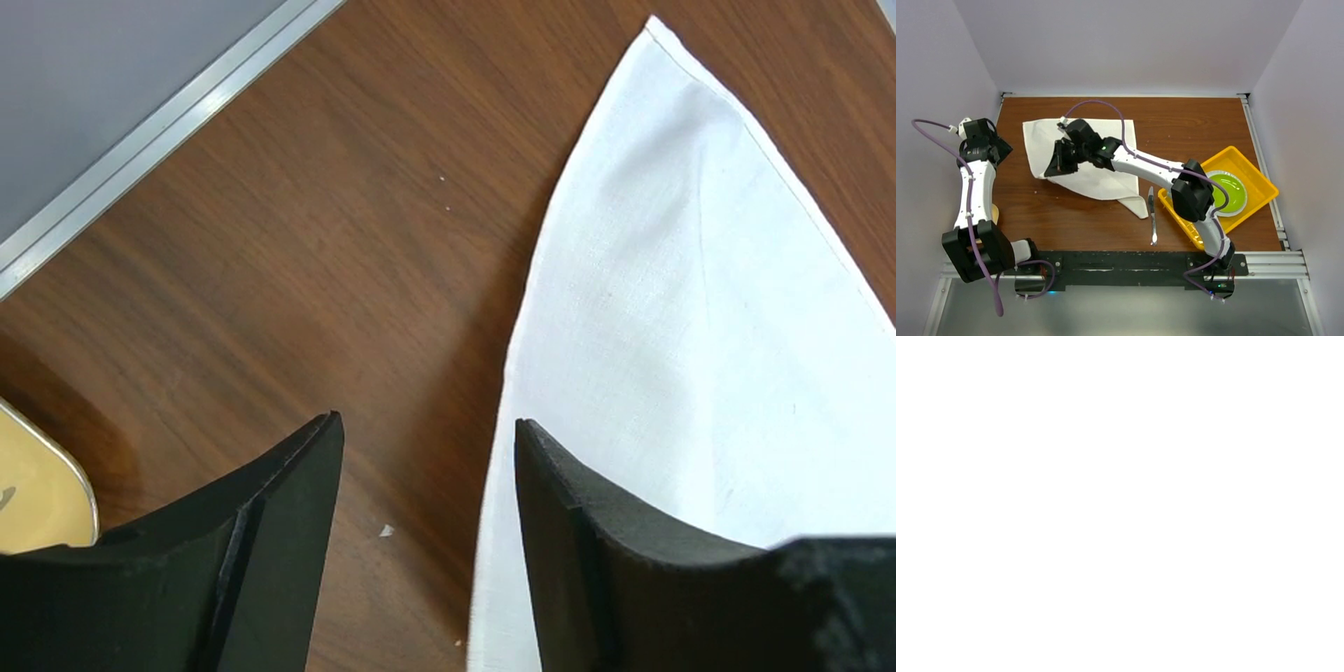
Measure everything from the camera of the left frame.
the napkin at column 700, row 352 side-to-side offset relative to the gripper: right 17.0 cm
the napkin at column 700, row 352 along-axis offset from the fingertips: 15.1 cm
